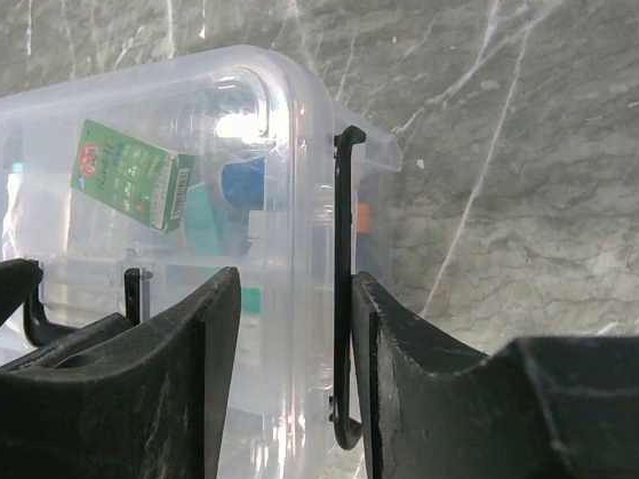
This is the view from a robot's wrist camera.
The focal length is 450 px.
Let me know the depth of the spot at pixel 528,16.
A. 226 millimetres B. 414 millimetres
A

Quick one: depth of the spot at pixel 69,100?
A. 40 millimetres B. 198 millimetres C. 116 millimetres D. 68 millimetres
B

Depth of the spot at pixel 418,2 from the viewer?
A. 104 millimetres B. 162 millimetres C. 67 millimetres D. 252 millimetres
D

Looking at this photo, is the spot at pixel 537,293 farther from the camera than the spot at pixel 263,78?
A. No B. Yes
B

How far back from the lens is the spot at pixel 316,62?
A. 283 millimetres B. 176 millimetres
A

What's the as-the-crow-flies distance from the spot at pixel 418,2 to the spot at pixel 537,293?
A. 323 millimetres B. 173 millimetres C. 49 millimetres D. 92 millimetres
B

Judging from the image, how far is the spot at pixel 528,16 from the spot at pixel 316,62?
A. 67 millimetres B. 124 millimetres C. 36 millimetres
B

